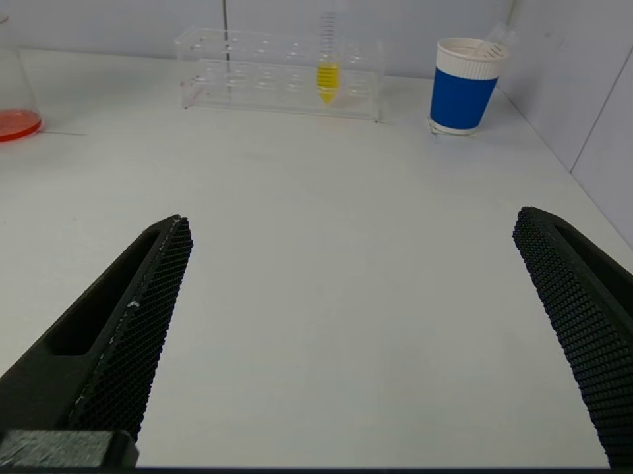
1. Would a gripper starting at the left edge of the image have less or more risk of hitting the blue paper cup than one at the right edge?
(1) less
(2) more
1
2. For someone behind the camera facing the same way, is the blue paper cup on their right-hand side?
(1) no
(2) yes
2
